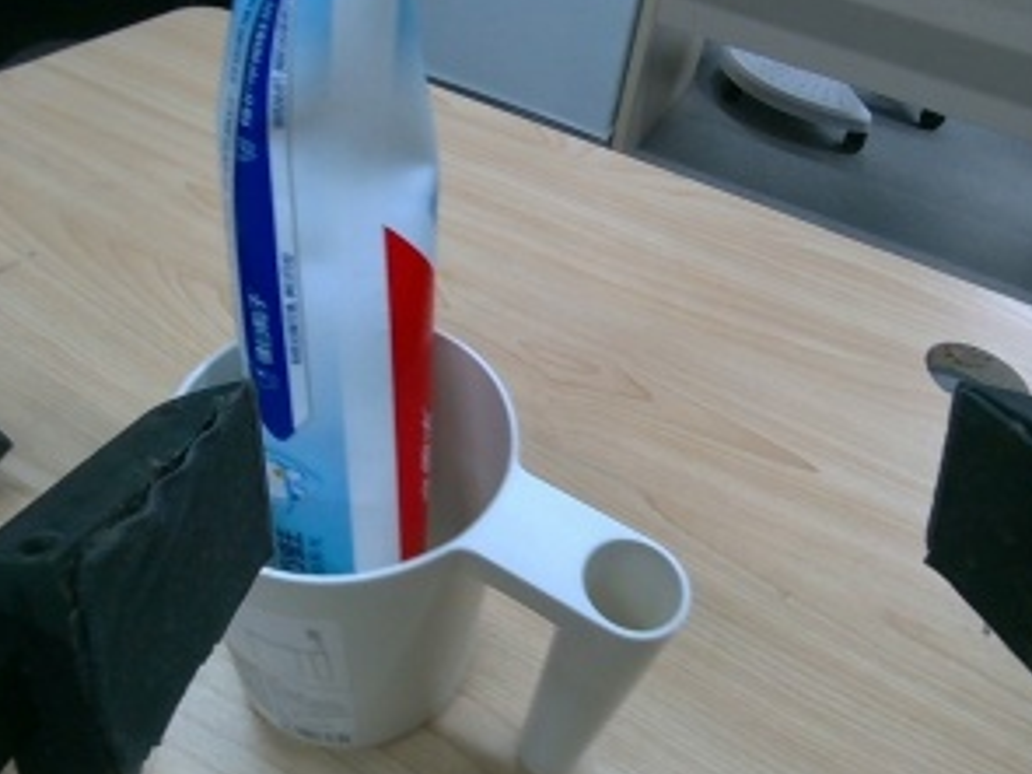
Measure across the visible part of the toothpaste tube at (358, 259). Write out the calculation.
True size ≈ 4.1 cm
Opposite edges: (236, 259), (432, 259)
Apparent size = 432 − 236 = 196 px
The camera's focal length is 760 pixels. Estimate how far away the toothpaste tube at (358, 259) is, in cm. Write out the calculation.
Distance = focal length × true size ÷ apparent size = 760 × 4.1 ÷ 196 = 15.9 cm
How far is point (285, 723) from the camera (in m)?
0.197
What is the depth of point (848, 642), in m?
0.252
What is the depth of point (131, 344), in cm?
30.0
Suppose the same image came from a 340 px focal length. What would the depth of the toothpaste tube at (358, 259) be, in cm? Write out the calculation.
Distance = focal length × true size ÷ apparent size = 340 × 4.1 ÷ 196 = 7.1 cm
